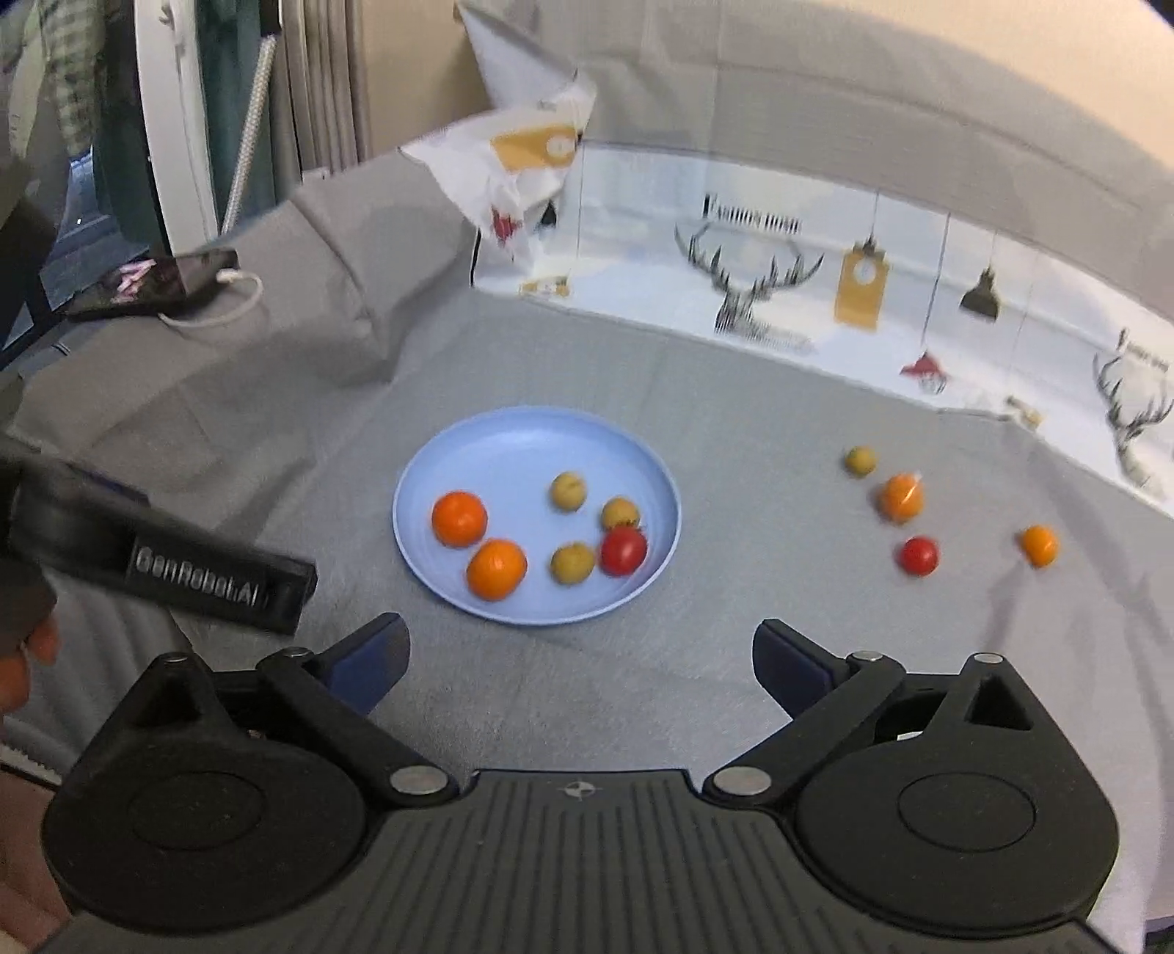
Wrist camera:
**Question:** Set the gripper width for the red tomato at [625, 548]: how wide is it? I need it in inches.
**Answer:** About 1.2 in.

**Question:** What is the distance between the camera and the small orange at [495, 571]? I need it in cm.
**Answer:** About 31.8 cm.

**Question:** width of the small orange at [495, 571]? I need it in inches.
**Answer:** About 1.3 in.

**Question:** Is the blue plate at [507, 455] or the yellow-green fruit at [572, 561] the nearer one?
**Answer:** The yellow-green fruit.

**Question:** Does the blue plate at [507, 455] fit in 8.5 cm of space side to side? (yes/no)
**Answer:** No.

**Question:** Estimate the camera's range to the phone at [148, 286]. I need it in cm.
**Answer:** About 29.4 cm.

